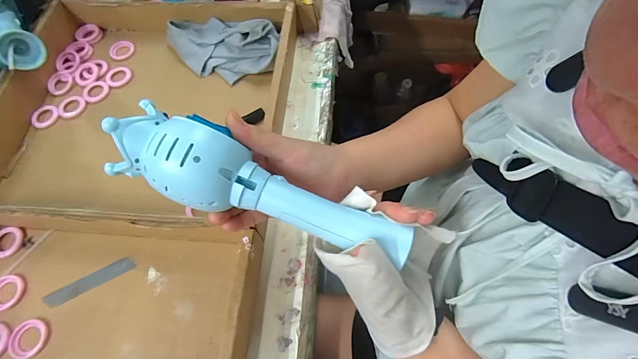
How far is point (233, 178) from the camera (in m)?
0.22
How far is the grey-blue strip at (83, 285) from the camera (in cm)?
36.7
